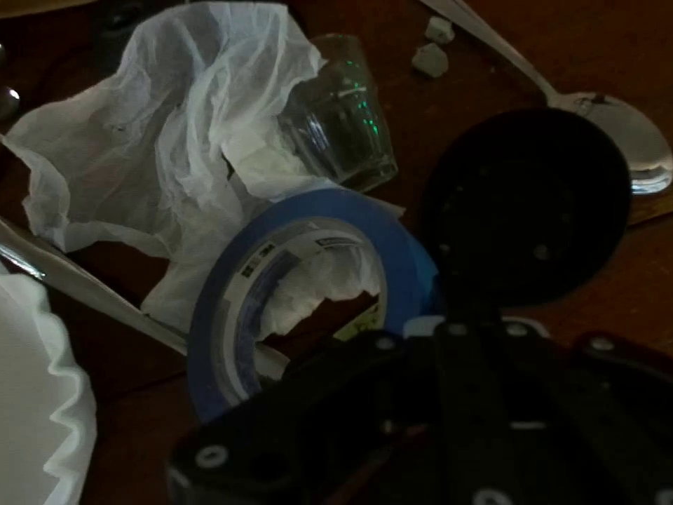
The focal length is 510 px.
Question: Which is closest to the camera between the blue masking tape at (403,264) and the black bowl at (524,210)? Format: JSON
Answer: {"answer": "blue masking tape"}

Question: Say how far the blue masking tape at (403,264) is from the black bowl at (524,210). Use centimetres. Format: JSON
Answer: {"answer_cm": 9.3}

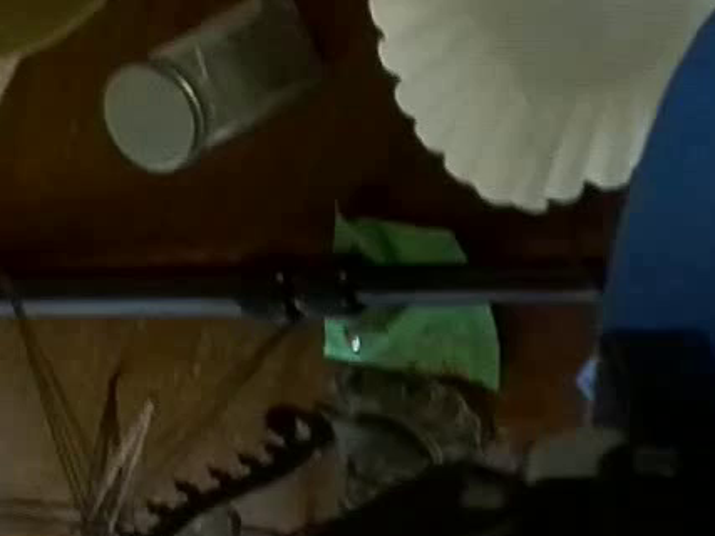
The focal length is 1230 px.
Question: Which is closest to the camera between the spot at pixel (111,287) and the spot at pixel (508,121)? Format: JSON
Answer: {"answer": "spot at pixel (508,121)"}

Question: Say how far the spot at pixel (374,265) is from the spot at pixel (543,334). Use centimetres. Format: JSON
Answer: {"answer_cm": 8.8}

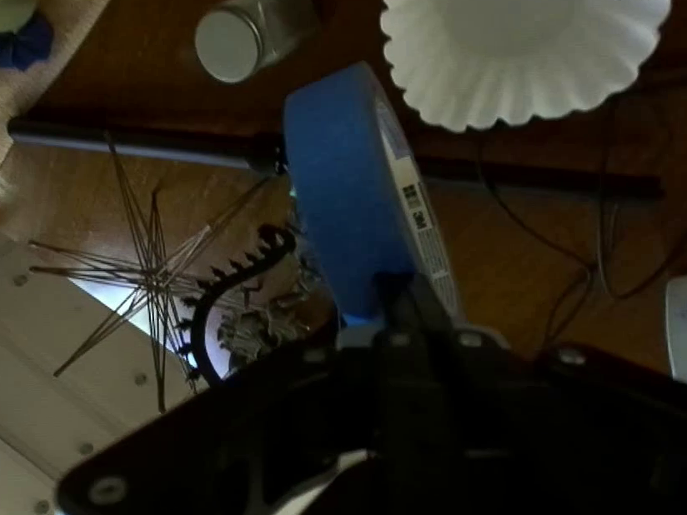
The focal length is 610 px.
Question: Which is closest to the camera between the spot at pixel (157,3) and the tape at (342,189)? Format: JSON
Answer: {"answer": "tape at (342,189)"}

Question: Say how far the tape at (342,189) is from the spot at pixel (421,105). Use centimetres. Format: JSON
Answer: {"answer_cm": 26.4}

